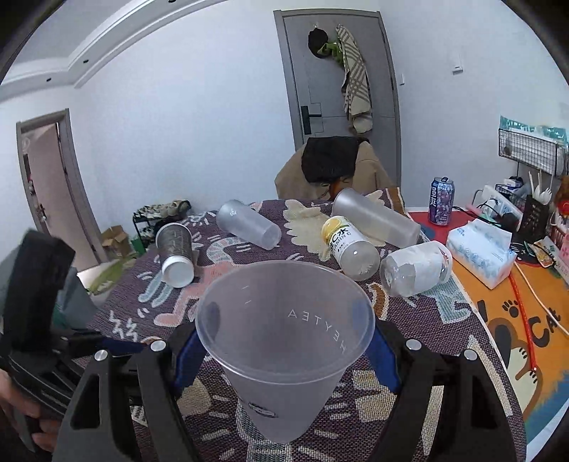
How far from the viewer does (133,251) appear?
2.318m

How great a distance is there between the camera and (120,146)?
1.643 metres

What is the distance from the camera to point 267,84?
1.367 meters

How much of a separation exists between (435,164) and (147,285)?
5.007 feet

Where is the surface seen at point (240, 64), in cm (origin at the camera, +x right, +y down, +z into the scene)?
(-35.2, -142.7, 128.1)

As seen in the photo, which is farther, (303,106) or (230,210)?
(303,106)

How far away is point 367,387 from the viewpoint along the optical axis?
0.183 metres

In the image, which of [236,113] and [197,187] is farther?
[197,187]

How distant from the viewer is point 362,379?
19.3 centimetres

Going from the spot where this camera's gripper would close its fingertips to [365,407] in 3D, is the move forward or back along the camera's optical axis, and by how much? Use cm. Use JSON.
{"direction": "forward", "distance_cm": 3.5}

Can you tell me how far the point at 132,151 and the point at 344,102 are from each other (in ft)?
6.665

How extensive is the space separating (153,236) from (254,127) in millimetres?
1419

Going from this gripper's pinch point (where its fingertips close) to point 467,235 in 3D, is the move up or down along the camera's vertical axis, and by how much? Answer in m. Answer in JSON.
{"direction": "up", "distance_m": 0.053}

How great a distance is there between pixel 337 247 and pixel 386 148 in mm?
1625

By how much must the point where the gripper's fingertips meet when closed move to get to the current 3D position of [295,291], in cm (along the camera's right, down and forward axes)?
(0.6, -0.8, 0.1)

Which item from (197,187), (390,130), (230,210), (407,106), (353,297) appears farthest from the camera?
(197,187)

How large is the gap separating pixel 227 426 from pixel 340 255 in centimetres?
28.2

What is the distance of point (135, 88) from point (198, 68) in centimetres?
73.5

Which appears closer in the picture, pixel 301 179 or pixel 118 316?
pixel 118 316

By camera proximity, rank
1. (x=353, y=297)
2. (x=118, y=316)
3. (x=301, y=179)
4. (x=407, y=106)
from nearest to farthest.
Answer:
(x=353, y=297)
(x=118, y=316)
(x=301, y=179)
(x=407, y=106)

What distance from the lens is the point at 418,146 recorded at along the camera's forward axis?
1.236 metres

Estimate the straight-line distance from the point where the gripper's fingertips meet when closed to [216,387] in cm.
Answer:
17.2

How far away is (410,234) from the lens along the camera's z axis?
35.2cm

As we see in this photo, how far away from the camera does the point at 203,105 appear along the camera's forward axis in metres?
1.470

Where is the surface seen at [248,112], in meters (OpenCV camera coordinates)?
(-0.286, -1.042, 1.498)

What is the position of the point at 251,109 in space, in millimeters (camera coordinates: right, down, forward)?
(-262, -1063, 1484)

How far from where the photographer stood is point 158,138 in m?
1.618
